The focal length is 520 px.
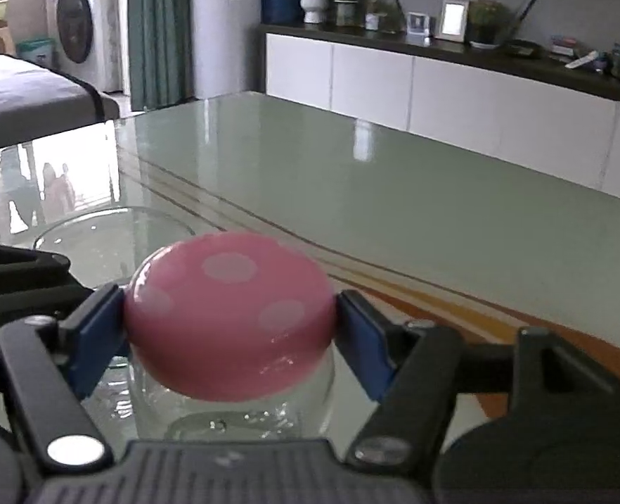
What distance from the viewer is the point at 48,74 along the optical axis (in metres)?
1.163

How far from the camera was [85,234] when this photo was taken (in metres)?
0.449

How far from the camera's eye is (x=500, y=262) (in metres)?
0.442

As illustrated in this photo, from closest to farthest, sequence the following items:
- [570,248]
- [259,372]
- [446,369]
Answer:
[446,369]
[259,372]
[570,248]

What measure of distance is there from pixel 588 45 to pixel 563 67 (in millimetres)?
207

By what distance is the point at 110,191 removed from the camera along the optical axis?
53.7 cm

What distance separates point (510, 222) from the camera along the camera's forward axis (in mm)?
507

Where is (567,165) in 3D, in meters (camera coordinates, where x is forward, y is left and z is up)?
(1.542, -0.847, 0.249)

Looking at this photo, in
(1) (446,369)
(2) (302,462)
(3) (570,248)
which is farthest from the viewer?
(3) (570,248)

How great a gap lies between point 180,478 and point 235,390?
62mm

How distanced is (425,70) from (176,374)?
1830 millimetres

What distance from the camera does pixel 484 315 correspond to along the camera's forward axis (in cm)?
37.5

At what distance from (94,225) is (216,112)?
40.1cm

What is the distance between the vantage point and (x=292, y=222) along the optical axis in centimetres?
49.6

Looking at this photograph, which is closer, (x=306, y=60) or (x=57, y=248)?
(x=57, y=248)

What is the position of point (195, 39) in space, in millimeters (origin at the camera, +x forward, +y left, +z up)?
(2323, 539, 1016)

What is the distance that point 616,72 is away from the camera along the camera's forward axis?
1.526 metres

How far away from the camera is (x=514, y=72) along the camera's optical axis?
1.544 metres

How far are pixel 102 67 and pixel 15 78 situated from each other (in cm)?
152.3

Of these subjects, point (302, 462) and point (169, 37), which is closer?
point (302, 462)

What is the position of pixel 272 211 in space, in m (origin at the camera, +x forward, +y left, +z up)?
(0.515, 0.037, 0.040)

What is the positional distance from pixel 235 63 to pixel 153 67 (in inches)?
15.98
